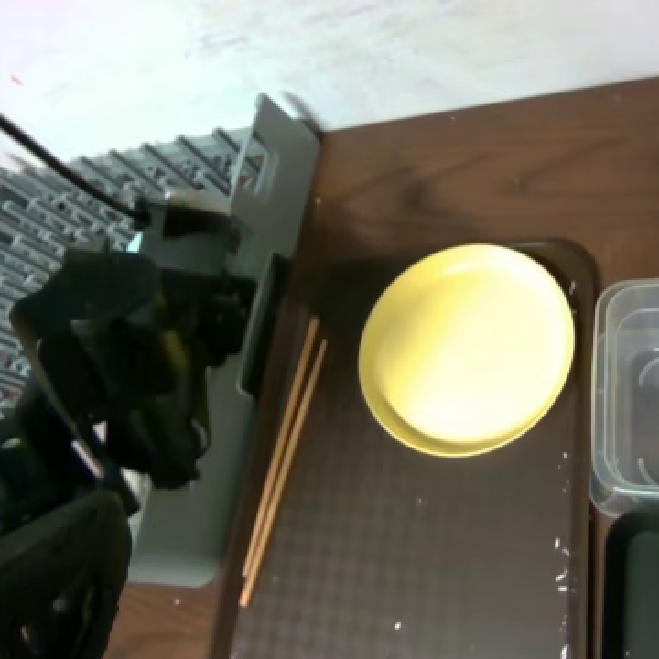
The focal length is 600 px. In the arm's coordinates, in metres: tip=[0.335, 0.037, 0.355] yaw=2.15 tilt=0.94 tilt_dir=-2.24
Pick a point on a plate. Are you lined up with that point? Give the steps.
Plate: pixel (465, 350)
Spot straight below the gripper: (632, 592)
Error right in the image ≈ -0.108 m
Error up in the image ≈ 0.190 m
Image right, in the arm's axes = (cos(yaw), sin(yaw)) = (cos(2.15), sin(2.15)) = (-0.547, 0.837)
Image up, in the arm's axes = (-sin(yaw), cos(yaw)) = (-0.837, -0.547)
Move = error right × image right + error up × image up = -0.108 × (-0.547, 0.837) + 0.190 × (-0.837, -0.547) = (-0.100, -0.194) m
Target = tip + move = (0.335, 0.037) + (-0.100, -0.194) = (0.235, -0.157) m
Distance to move = √((-0.100)² + (-0.194)²) = 0.218 m
Lined up (within 0.02 m)? 0.218 ≥ 0.02, so no
